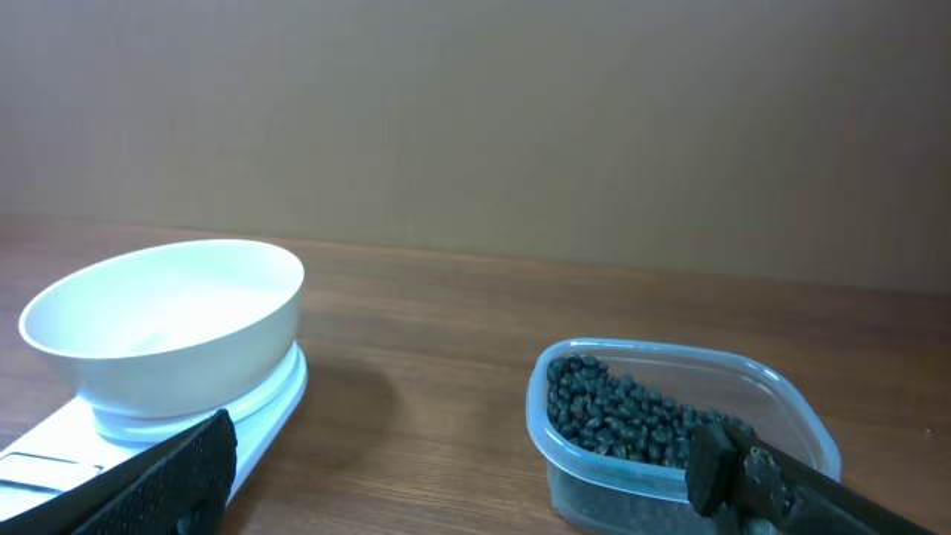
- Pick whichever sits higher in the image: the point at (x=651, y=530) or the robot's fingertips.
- the robot's fingertips
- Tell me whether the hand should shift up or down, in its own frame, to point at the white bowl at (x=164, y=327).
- down
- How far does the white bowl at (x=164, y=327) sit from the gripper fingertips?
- 37.7 cm
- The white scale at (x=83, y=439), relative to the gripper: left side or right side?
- left
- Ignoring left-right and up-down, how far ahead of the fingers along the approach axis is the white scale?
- 15.9 cm
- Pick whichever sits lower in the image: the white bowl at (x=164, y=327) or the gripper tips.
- the gripper tips
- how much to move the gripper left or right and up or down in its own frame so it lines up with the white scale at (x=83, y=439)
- left: 25.0 cm, then down: 15.7 cm
